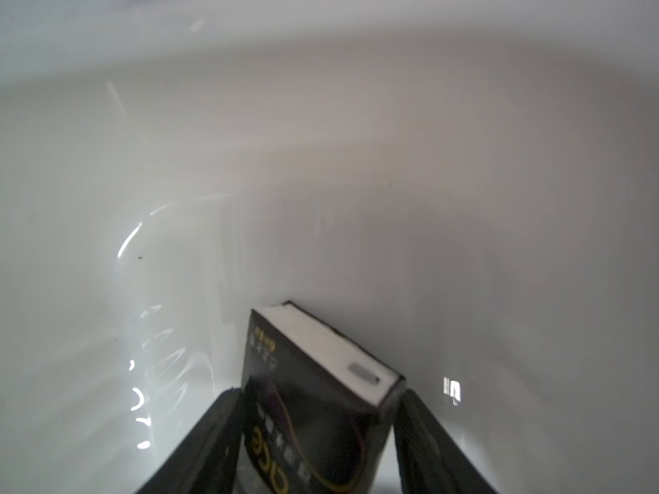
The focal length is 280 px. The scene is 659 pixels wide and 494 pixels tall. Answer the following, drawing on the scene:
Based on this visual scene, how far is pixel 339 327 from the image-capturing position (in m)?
0.101

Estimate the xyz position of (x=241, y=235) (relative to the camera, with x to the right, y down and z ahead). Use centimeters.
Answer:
(-3.2, -0.4, 9.9)

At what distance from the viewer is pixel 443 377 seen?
0.099 m

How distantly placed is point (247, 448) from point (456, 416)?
73mm

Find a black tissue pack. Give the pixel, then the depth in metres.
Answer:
(298, 360), 0.077 metres

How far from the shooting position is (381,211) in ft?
0.304

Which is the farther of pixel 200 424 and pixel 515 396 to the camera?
pixel 515 396

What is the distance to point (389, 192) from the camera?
91 mm

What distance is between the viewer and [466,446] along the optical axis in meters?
0.102

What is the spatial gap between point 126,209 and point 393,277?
0.100 metres

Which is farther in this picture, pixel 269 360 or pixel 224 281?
pixel 224 281

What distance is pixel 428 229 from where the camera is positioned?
9.2 centimetres

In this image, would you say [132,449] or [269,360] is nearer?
[269,360]

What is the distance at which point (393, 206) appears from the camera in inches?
3.61

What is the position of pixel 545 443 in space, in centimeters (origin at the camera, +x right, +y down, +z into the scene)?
(7.4, 6.3, 9.8)

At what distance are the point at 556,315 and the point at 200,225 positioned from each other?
0.123m

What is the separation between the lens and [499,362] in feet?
0.315
